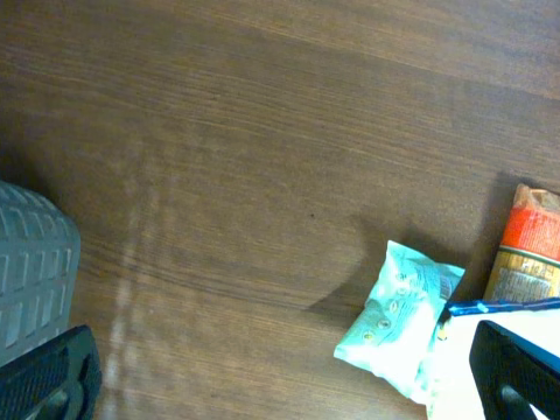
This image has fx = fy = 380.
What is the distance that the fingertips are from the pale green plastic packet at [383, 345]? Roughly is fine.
10 in
